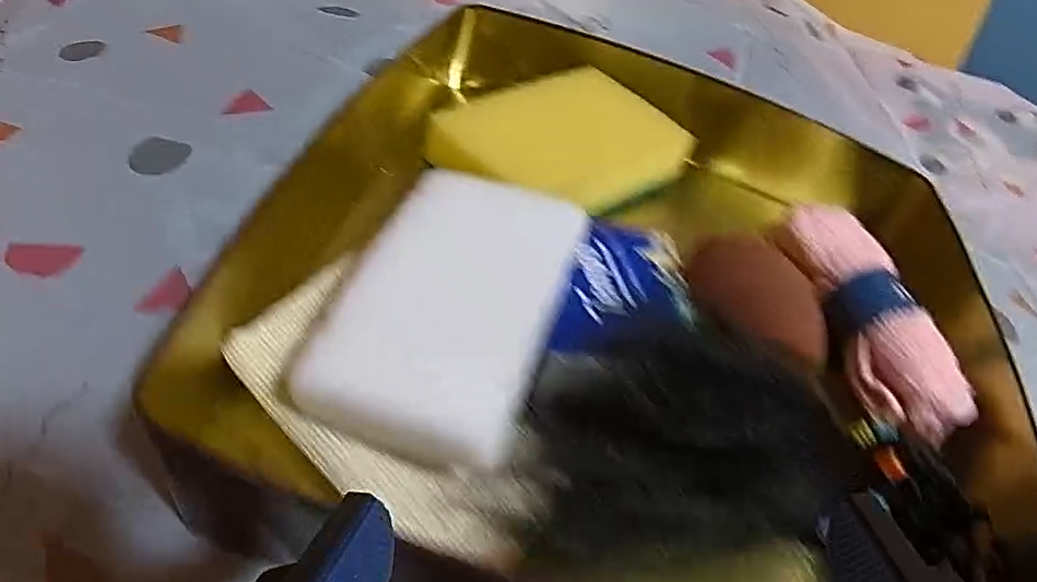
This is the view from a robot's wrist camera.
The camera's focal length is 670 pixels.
Which side of the white sponge block near (425, 347), left or right as the camera sees it, would you poke so that it slides farther from the pink roll?
right
If you numbered the brown egg-shaped sponge near (741, 278) and the pink roll from left to right, which would get number 1: the brown egg-shaped sponge near (741, 278) or the pink roll?
the brown egg-shaped sponge
If we want the brown egg-shaped sponge near (741, 278) and the yellow sponge near (570, 135) less likely to touch, which way should the yellow sponge near (570, 135) be nudged sideways in the picture, left or right?
left
